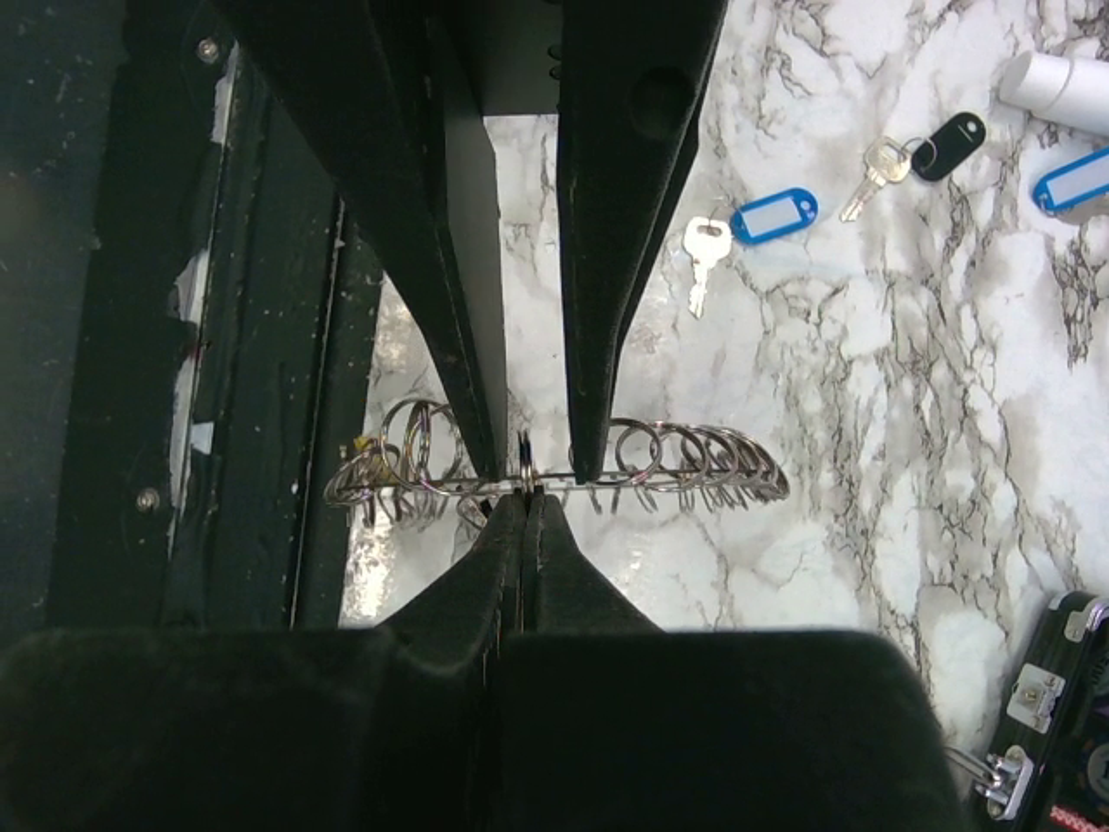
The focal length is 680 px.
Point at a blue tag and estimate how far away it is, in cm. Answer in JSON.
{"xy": [771, 215], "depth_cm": 36.3}
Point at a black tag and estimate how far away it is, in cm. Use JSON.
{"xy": [948, 143], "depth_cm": 36.6}
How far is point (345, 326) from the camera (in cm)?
36.0
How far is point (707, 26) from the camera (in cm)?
7.7
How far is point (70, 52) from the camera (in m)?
0.358
